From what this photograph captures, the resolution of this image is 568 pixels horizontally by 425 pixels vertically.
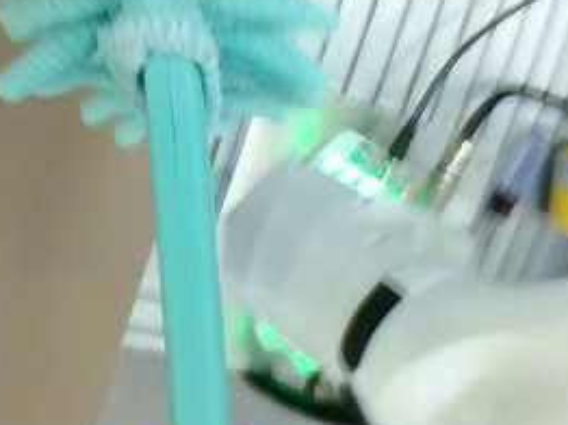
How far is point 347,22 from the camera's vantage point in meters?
0.60

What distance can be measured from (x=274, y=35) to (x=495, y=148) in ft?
1.90

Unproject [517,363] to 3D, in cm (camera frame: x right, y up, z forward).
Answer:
(11.7, -7.2, 37.4)

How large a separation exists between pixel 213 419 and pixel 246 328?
523 mm

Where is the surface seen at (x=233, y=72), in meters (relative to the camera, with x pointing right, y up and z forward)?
(-0.009, 0.025, 0.138)

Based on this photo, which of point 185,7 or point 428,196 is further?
point 428,196

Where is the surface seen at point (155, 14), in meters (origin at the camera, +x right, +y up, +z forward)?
(-0.020, 0.031, 0.120)

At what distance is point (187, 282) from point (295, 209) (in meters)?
0.44

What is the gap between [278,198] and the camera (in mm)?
577

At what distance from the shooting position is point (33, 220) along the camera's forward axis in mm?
406

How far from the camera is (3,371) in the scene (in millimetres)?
427

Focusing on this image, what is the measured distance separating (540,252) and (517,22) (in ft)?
0.75

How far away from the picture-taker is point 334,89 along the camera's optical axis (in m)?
0.61

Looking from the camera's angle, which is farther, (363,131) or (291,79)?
(363,131)

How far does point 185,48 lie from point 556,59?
0.64 m

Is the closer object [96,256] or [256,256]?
[96,256]

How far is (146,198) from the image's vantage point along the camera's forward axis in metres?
0.43

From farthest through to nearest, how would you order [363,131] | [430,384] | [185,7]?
[363,131] → [430,384] → [185,7]

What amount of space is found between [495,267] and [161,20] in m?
0.66

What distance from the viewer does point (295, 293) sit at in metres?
0.52

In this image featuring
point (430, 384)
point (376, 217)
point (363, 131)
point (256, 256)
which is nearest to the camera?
point (430, 384)

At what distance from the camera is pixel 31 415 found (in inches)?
17.49

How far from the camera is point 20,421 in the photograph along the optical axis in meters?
0.44
